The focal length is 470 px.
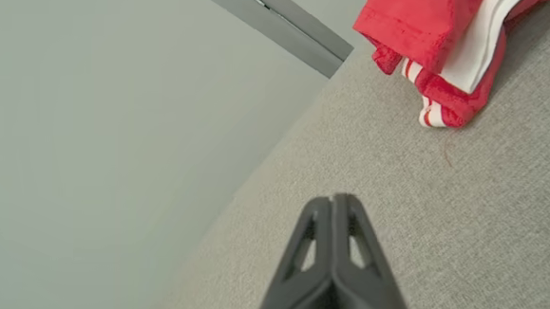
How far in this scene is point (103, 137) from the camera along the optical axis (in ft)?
2.77

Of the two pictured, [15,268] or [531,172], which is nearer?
[531,172]

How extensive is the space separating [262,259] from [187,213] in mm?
605

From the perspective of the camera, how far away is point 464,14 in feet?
0.73

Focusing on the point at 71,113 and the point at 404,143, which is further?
the point at 71,113

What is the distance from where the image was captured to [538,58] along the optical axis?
211 mm

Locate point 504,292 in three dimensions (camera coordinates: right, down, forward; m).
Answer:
(0.091, 0.055, 0.176)

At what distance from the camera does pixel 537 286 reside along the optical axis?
0.17 m

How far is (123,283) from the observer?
3.428 ft

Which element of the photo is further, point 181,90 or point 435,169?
point 181,90

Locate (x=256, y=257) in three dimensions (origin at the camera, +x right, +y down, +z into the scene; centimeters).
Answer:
(-1.4, 8.2, 37.3)

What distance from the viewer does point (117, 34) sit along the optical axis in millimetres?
748

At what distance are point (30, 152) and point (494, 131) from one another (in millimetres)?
832

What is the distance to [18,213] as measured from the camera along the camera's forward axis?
92.9 centimetres

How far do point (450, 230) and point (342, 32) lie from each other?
59.5 centimetres

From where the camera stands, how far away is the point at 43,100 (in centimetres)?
80.5

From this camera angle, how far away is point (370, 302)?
6.9 cm

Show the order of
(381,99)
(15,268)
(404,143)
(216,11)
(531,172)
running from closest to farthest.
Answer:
(531,172)
(404,143)
(381,99)
(216,11)
(15,268)

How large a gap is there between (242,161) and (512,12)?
680 millimetres

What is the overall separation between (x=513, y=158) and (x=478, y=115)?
3.8cm

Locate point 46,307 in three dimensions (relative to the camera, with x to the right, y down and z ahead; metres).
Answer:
(-0.510, 0.345, 1.079)

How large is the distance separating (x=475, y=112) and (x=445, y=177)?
37 mm

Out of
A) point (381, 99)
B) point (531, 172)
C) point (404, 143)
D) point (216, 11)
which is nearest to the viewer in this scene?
point (531, 172)
